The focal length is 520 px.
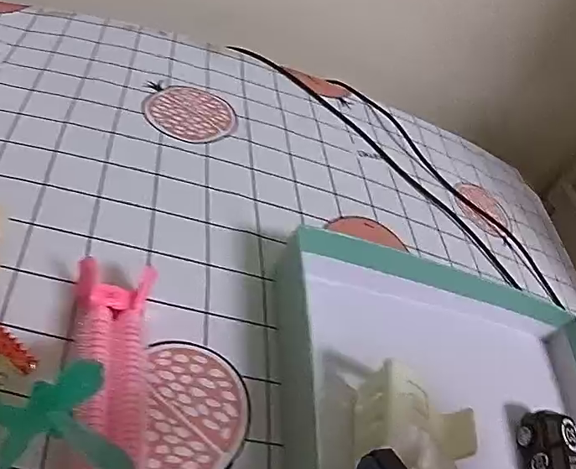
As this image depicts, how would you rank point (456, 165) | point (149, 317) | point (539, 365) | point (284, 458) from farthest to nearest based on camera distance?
point (456, 165)
point (539, 365)
point (149, 317)
point (284, 458)

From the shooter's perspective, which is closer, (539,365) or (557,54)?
(539,365)

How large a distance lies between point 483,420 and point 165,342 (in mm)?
178

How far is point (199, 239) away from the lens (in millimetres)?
259

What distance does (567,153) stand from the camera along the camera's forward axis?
22.86 inches

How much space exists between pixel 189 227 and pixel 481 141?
425 millimetres

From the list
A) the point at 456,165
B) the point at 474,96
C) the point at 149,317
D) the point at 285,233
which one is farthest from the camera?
the point at 474,96

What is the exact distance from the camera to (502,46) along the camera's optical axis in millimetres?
487

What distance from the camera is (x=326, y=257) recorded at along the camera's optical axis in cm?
26.4

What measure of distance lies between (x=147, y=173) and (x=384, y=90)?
0.32 metres

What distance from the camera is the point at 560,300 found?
1.305 ft

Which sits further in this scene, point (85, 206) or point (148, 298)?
point (85, 206)

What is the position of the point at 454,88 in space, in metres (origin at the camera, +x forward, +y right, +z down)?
(0.519, 0.183, -0.156)

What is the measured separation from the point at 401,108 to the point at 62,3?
34.7 centimetres

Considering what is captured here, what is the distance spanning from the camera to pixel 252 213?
291mm

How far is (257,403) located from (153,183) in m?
0.13

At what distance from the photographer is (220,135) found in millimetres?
332

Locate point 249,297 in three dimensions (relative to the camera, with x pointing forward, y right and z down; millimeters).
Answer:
(247, -19, 30)

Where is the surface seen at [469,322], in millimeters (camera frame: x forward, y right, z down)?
(307, 115, 50)

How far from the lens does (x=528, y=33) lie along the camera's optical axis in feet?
1.56

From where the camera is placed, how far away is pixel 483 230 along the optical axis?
405 millimetres

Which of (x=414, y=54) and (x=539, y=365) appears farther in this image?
(x=414, y=54)

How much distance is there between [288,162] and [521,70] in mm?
336
